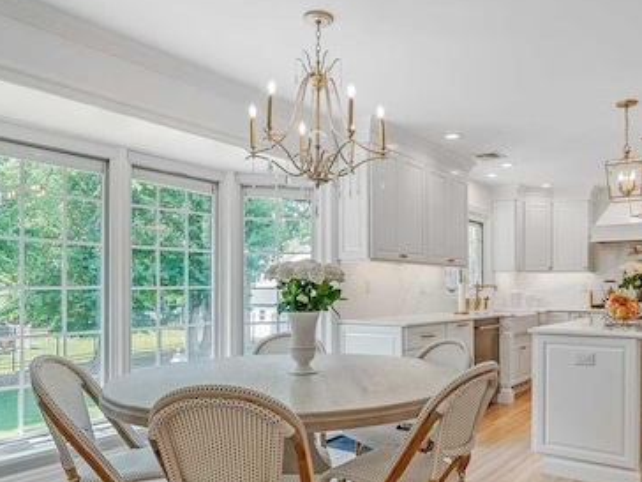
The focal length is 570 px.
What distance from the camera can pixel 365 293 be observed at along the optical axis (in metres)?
4.95

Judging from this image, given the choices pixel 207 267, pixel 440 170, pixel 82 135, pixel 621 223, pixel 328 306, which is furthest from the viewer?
pixel 621 223

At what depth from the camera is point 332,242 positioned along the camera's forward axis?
4.55 meters

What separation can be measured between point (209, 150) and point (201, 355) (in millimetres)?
1510

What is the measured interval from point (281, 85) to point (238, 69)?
36 centimetres

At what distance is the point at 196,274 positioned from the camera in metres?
4.40

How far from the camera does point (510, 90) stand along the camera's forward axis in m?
3.71

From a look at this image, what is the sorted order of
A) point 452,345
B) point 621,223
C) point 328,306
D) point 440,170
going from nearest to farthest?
point 328,306
point 452,345
point 440,170
point 621,223

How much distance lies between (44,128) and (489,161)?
3.90 metres

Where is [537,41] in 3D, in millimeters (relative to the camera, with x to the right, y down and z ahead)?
(1152, -1054, 2964)

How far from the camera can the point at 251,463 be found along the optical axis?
5.28 feet

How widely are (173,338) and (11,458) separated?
4.10 feet

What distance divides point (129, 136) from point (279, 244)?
1.42m

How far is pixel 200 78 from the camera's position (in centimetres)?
363

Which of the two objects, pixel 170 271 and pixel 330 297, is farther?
pixel 170 271

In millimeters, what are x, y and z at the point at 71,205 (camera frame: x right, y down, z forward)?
(-1509, -196, 3838)

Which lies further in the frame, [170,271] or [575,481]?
[170,271]

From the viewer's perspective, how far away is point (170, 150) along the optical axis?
13.3 feet

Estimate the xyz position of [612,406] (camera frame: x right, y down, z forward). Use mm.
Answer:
(1712, 972, 3027)

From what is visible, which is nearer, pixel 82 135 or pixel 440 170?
pixel 82 135

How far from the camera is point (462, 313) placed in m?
5.63

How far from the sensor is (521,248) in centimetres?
689

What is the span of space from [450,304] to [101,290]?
370 cm
